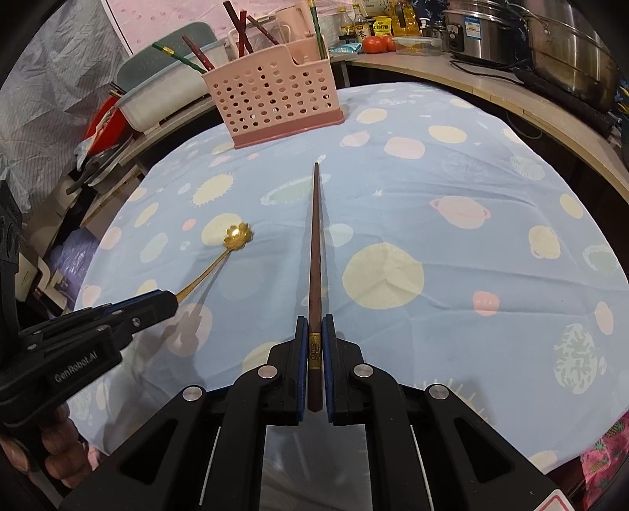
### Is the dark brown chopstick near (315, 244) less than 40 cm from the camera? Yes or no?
yes

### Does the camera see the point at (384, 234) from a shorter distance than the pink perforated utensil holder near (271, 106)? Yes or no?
yes

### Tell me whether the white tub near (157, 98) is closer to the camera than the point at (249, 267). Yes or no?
no

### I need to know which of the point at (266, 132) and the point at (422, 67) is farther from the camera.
the point at (422, 67)

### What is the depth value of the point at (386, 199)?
19.9 cm

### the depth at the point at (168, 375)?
14.8 cm

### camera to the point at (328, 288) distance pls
16.2 cm

